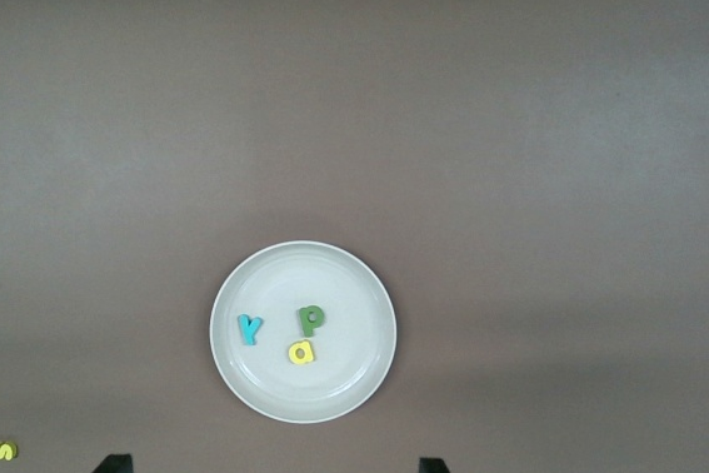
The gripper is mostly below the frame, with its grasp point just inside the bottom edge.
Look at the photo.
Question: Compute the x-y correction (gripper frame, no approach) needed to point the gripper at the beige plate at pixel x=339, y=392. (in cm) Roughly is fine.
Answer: Right: 4 centimetres, then down: 9 centimetres

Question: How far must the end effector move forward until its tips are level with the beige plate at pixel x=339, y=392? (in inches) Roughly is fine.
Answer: 14 inches

